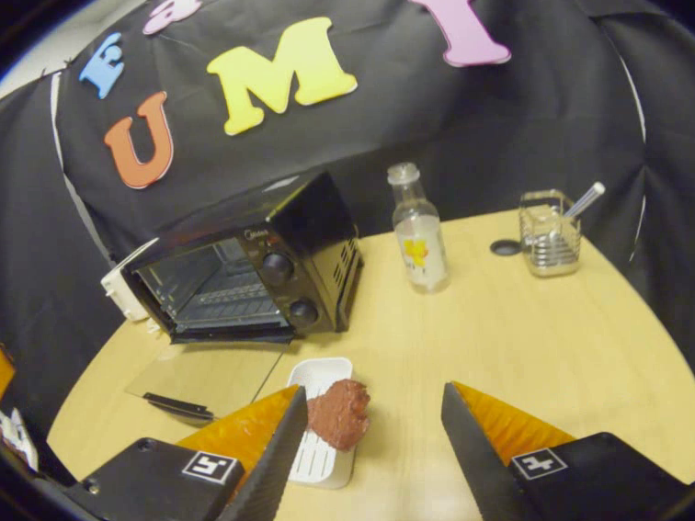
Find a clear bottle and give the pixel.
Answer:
(419, 232)

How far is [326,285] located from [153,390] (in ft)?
1.262

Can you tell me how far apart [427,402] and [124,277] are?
0.508m

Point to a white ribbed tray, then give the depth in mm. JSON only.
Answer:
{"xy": [317, 467], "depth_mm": 212}

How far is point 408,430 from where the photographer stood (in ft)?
0.763

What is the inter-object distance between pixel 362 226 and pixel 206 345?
1.533 feet

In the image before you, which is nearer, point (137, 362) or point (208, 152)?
point (137, 362)

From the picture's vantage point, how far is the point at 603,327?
24.2 cm

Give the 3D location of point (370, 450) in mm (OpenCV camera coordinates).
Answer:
(19, 204, 223)

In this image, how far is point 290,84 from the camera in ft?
1.865

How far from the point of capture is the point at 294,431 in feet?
0.364

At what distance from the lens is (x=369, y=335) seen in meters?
0.382

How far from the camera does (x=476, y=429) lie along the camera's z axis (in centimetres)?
8.8

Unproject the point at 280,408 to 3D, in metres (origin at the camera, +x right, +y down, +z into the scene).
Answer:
(-0.032, 0.076, 0.116)

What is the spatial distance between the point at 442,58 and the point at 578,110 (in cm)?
35.8

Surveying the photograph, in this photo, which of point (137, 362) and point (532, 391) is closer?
point (532, 391)

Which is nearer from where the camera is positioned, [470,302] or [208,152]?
[470,302]

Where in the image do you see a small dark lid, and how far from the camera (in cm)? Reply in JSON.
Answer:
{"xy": [507, 248], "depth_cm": 47.1}

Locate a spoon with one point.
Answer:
[586,198]

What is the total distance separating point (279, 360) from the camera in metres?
0.383

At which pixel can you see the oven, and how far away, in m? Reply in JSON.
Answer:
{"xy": [256, 258], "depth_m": 0.331}

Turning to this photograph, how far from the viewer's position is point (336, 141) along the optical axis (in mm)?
626
